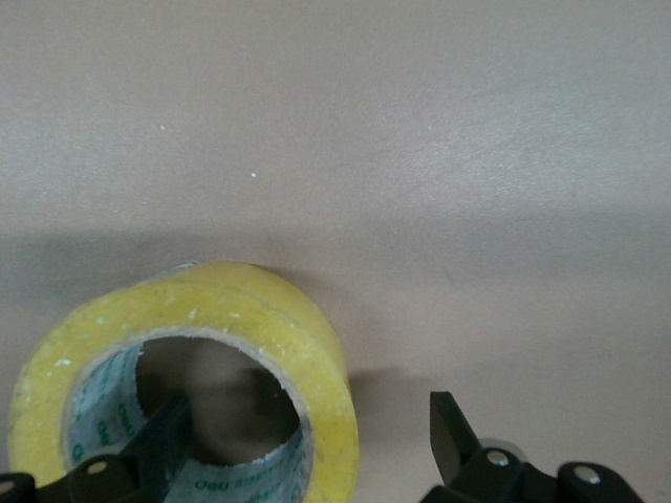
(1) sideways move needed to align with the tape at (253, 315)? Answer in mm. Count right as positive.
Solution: -15
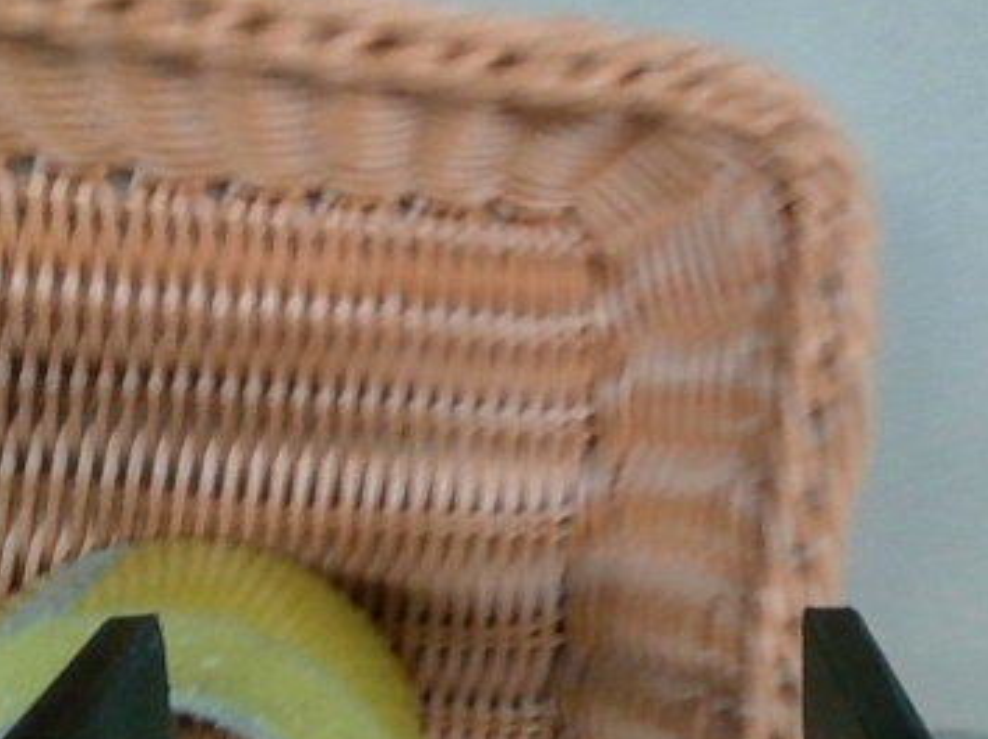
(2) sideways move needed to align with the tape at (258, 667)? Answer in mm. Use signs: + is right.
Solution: -43
